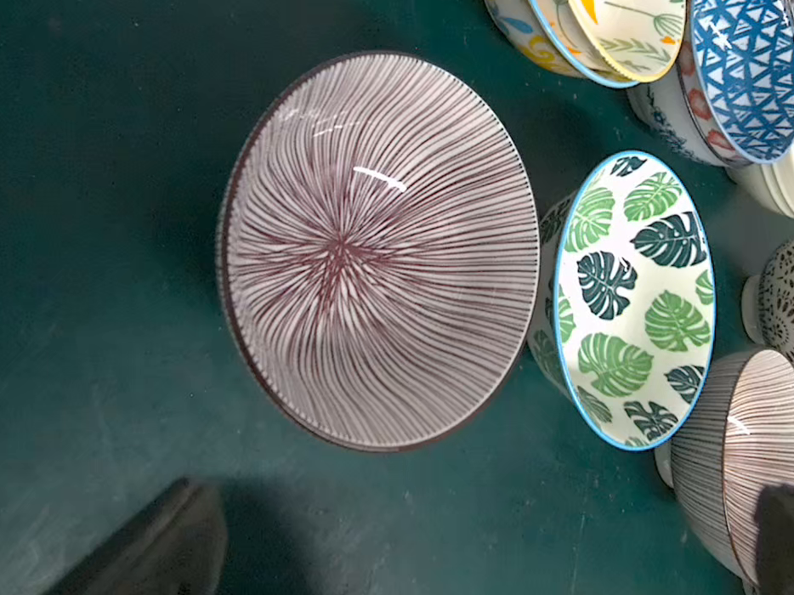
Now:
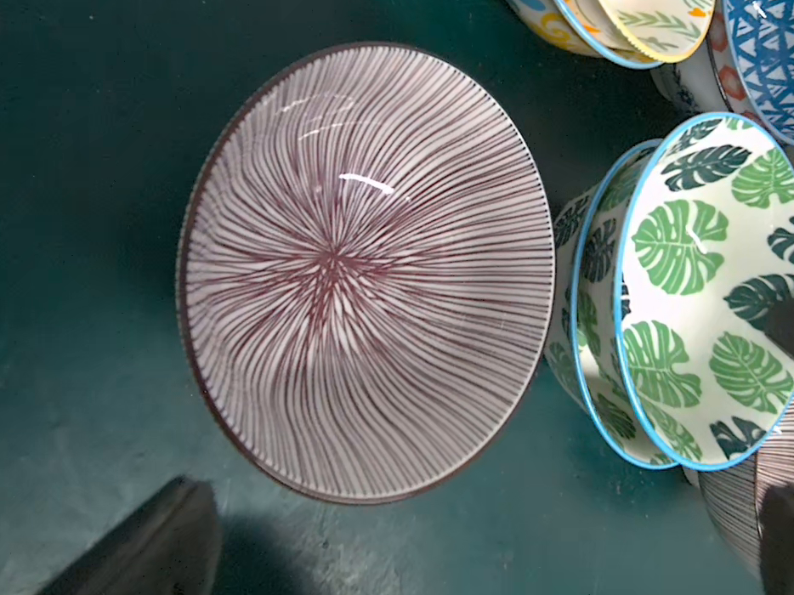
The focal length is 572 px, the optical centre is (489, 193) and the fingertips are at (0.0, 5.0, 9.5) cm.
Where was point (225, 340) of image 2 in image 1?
[248, 308]
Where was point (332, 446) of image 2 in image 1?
[341, 404]
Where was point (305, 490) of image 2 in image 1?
[321, 433]
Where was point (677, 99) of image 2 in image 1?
[651, 119]
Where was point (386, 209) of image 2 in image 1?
[389, 203]
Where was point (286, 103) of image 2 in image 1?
[309, 101]
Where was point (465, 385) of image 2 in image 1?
[457, 360]
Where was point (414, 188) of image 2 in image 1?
[416, 184]
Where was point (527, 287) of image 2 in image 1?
[514, 275]
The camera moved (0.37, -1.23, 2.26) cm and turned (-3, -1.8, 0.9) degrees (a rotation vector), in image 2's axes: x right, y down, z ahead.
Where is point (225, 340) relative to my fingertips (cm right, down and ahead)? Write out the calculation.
In image 1: (248, 308)
Lens distortion: small
With the camera's turn undone = (248, 308) rotated by (3, 1.8, -0.9) degrees = (273, 279)
Parallax in y = 279 − 340 = -61 px
Pixels from centre = 279 − 193 = 86 px
Depth = (focal length × move down − pixels from centre × move ahead) ÷ parallax = (572 × (-1.23) − 86 × 2.26) ÷ (-61) = (-703.56 − 194.36) ÷ (-61) = -897.92 ÷ (-61) = 14.7 cm
Right of the camera ≈ -6.8 cm
Down from the camera ≈ 3.5 cm
From the fingertips = (right, down, depth) − fingertips = (-6.8, 3.5, 14.7) − (0.0, 5.0, 9.5) = (-6.8, -1.5, 5.2) cm
Between the fingers? no
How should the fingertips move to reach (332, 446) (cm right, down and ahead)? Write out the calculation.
In image 1: (341, 404)
Lens distortion: small
With the camera's turn undone = (341, 404) rotated by (3, 1.8, -0.9) degrees = (365, 371)
Parallax in y = 371 − 446 = -75 px
Pixels from centre = 371 − 193 = 178 px
Depth = (focal length × move down − pixels from centre × move ahead) ÷ parallax = (572 × (-1.23) − 178 × 2.26) ÷ (-75) = (-703.56 − 402.28) ÷ (-75) = -1105.84 ÷ (-75) = 14.7 cm
Right of the camera ≈ -4.0 cm
Down from the camera ≈ 6.1 cm
From the fingertips = (right, down, depth) − fingertips = (-4.0, 6.1, 14.7) − (0.0, 5.0, 9.5) = (-4.0, 1.1, 5.2) cm
Between the fingers? no
